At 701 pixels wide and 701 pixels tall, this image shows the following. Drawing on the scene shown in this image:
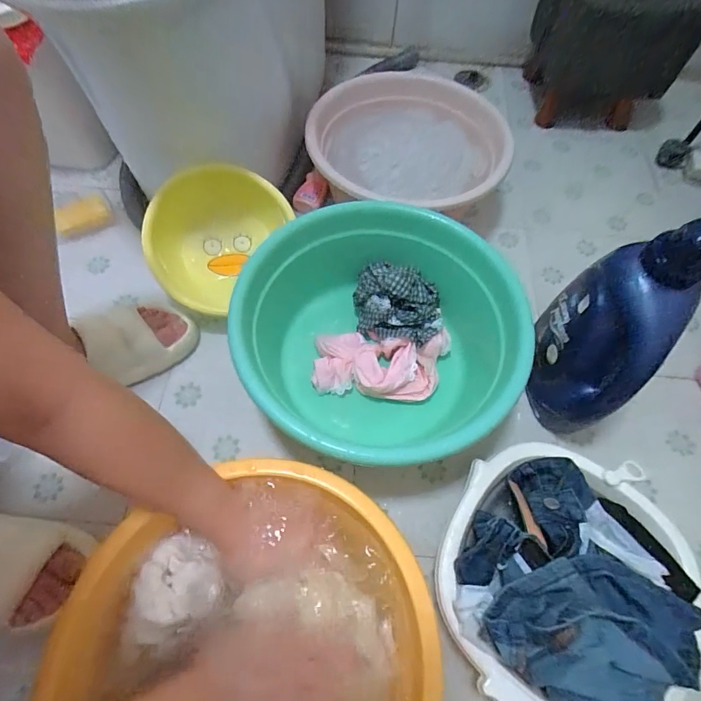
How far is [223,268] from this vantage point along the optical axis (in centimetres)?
69.7

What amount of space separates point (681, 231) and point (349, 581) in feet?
1.656

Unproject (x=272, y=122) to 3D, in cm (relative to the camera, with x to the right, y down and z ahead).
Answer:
(-16.3, -47.4, 83.6)

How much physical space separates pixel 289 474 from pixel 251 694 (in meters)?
0.198

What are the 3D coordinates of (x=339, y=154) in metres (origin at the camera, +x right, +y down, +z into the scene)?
(-0.021, -0.370, 0.760)

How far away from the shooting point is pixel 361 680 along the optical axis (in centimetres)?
39.2

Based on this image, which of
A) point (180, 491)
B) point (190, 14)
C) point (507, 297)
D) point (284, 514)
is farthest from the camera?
point (190, 14)

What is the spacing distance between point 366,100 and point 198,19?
1.006ft

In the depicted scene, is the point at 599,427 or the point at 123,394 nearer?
the point at 123,394

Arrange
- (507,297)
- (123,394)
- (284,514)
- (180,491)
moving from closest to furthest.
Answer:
(123,394) → (180,491) → (284,514) → (507,297)

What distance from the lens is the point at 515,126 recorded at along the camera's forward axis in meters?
0.948

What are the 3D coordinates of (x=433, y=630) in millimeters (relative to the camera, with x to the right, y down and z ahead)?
(83, 277, 398)

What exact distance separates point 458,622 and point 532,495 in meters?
0.163

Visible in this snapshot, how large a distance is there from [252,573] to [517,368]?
1.230 feet

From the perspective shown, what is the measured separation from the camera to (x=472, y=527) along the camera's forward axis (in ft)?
1.533

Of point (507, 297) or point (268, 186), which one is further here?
point (268, 186)

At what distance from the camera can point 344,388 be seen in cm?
61.9

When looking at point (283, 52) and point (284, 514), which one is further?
point (283, 52)

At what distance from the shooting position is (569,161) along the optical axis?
2.953 ft

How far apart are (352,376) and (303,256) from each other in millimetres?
209

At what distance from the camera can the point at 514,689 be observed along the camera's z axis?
39.8 cm

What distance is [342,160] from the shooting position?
758 mm

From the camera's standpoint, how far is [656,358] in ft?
1.487
